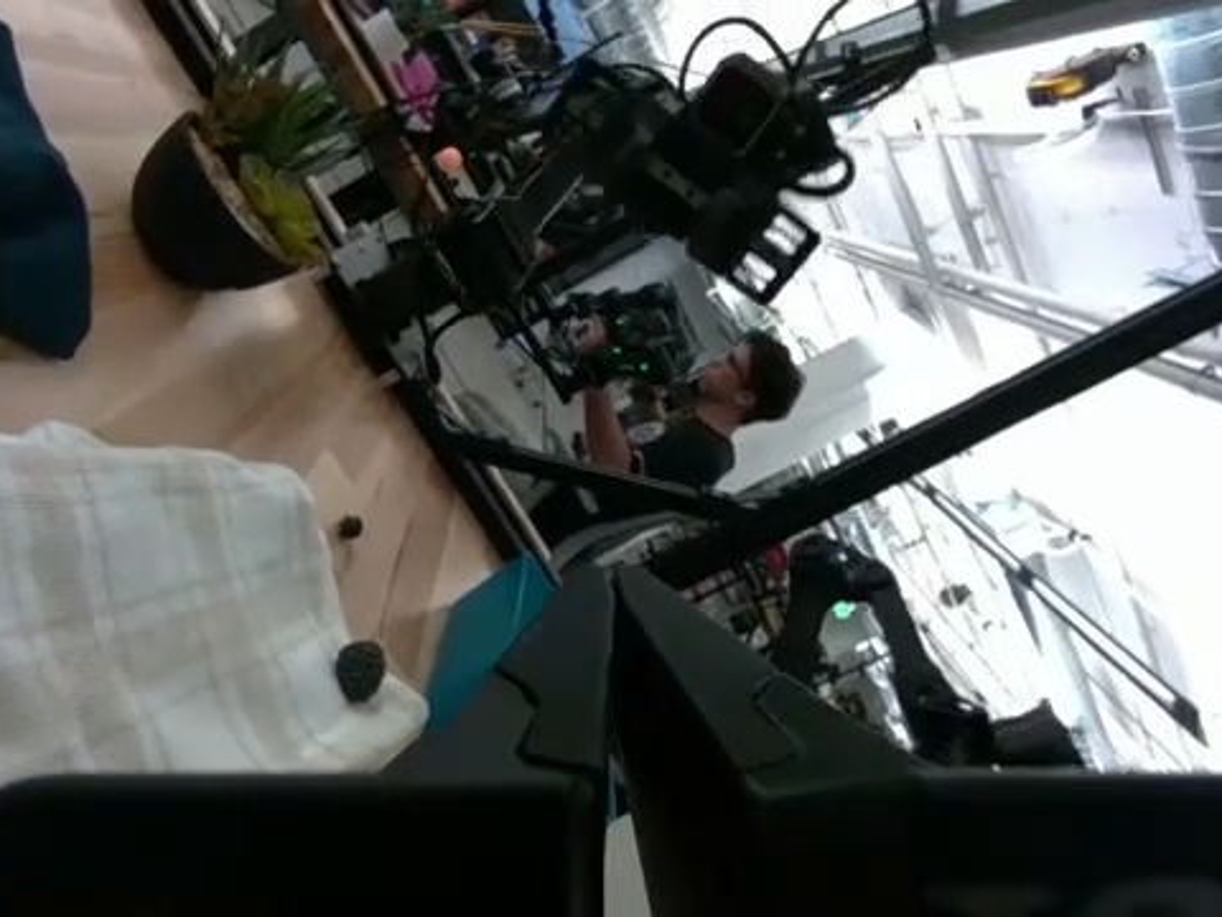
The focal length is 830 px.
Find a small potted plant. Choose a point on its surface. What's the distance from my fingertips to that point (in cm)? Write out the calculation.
Where the fingertips would meet: at (624, 611), depth ≈ 11.0 cm
Small potted plant: at (222, 207), depth ≈ 44.6 cm
Forward = object depth - fingertip depth = 44.6 - 11.0 = 33.6 cm
Right of the fingertips ≈ -18.6 cm
Down from the fingertips ≈ -16.0 cm
Distance = √(forward² + right² + down²) = √(33.6² + (-18.6)² + (-16.0)²) = 41.6 cm
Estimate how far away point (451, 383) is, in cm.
84.1
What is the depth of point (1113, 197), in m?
3.20
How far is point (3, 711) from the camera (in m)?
0.21
